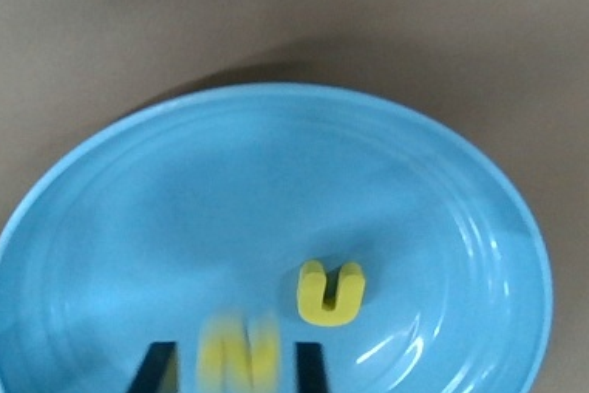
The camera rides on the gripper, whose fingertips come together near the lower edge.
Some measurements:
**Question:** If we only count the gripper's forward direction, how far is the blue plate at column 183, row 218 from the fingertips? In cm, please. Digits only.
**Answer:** 4.5

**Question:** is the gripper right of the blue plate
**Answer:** yes

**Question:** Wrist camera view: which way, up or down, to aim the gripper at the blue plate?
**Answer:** up

